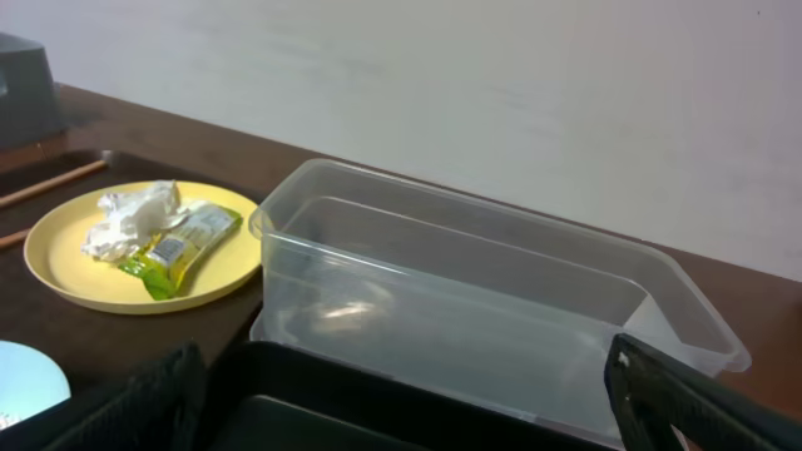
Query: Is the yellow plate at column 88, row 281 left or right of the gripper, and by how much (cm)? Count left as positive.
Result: 23.6
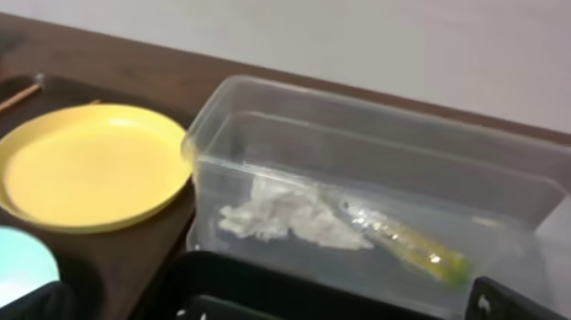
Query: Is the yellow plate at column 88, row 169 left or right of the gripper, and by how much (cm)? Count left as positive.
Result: 16.9
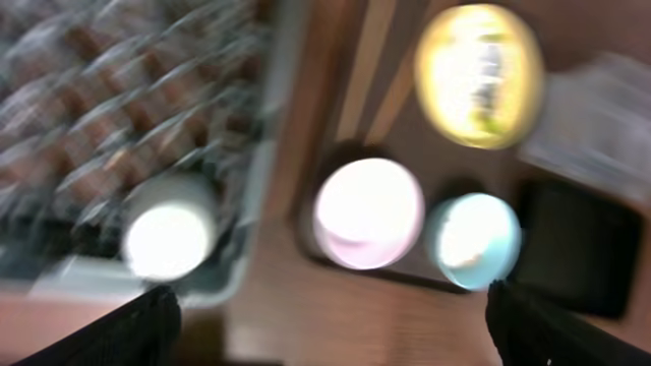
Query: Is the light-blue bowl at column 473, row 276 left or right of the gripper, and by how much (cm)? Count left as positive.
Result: -19.5
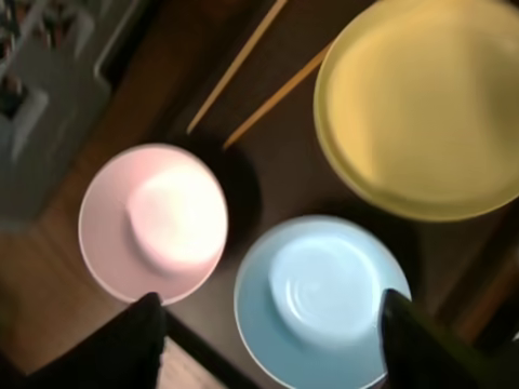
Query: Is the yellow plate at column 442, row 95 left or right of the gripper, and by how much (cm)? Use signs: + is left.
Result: -14.5
